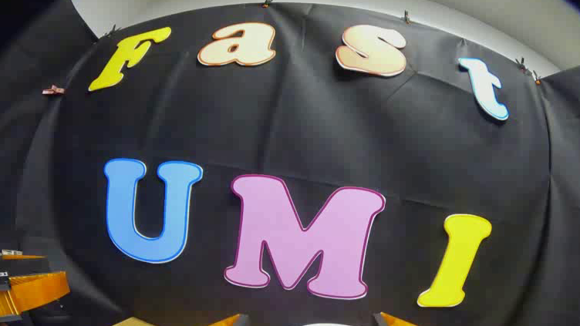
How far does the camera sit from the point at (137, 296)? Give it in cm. 56.6
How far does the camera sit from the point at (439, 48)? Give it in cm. 63.6
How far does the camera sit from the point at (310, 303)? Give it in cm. 53.4
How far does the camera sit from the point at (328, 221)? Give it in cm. 54.9
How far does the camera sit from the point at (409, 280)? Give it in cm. 51.3
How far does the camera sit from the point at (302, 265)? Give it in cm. 54.2
